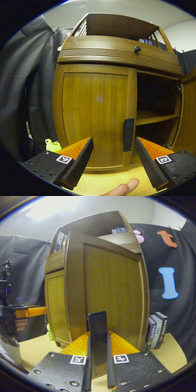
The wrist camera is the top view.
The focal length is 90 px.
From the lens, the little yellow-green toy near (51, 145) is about 34 cm away.
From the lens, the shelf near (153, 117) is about 32 cm away.
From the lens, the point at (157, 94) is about 48 cm away.
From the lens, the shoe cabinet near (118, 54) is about 25 cm away.
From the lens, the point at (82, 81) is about 25 cm away.
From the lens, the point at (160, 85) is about 45 cm away.
